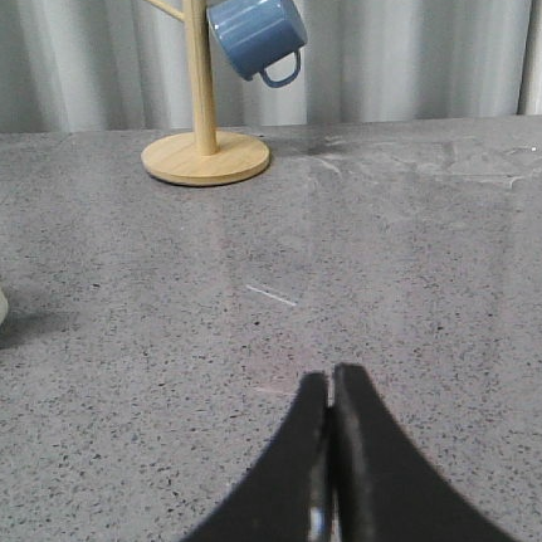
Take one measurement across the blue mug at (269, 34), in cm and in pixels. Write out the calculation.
True size: about 7.7 cm
Opposite edges: (227, 56), (301, 19)
Size in the image = sqrt((301 - 227)^2 + (56 - 19)^2) = 83 px
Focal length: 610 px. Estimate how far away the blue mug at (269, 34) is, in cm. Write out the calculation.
Depth = focal length * true size / size in the image = 610 * 7.7 / 83 = 56.6 cm
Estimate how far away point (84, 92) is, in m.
0.728
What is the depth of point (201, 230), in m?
0.496
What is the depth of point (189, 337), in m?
0.366
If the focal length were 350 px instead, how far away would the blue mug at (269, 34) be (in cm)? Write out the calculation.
Depth = focal length * true size / size in the image = 350 * 7.7 / 83 = 32.5 cm
